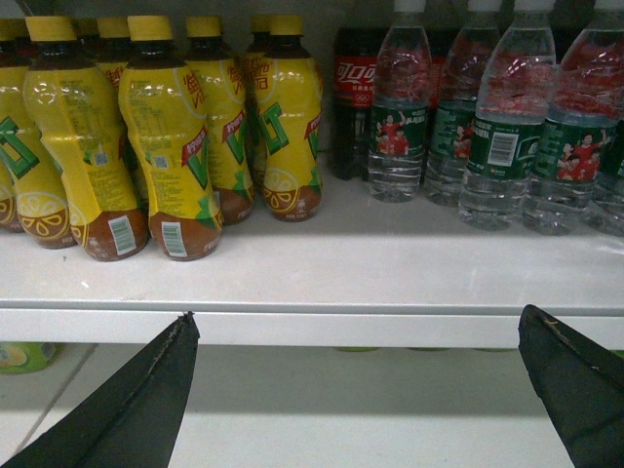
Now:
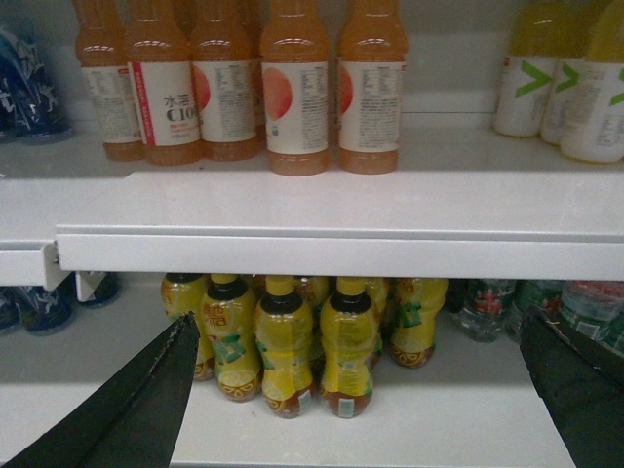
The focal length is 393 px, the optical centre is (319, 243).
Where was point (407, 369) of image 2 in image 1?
[285, 222]
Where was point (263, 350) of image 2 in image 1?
[41, 138]
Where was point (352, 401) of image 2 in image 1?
[178, 225]
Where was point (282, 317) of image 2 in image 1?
[48, 73]
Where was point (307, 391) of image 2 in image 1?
[123, 217]
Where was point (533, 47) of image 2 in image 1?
out of view
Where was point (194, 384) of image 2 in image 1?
[3, 233]
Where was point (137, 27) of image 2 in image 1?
out of view
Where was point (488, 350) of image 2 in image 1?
[397, 209]
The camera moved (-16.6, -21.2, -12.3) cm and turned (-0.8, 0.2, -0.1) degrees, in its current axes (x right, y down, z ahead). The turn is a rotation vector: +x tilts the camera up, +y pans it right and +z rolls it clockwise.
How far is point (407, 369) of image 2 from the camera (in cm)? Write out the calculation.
Same point in image 1: (285, 222)
Lens distortion: small
Corrected for the turn = (285, 222) rotated by (0.8, -0.2, 0.1) degrees = (284, 216)
Shift in y = 216 - 369 = -153 px
Pixels from centre = 216 - 243 = -27 px
Depth = (focal length × move down - pixels from centre × move ahead) / shift = (393 × (-21.2) - (-27) × (-12.3)) / (-153) = (-8331.6 - 332.1) / (-153) = -8663.7 / (-153) = 56.6 cm
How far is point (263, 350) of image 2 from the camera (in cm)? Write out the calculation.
Same point in image 1: (41, 138)
Lens distortion: small
Corrected for the turn = (41, 138) rotated by (0.8, -0.2, 0.1) degrees = (38, 131)
Shift in x = 38 - 263 = -225 px
Pixels from centre = 38 - 319 = -281 px
Depth = (focal length × move right - pixels from centre × move ahead) / shift = (393 × (-16.6) - (-281) × (-12.3)) / (-225) = (-6523.8 - 3456.3) / (-225) = -9980.1 / (-225) = 44.4 cm
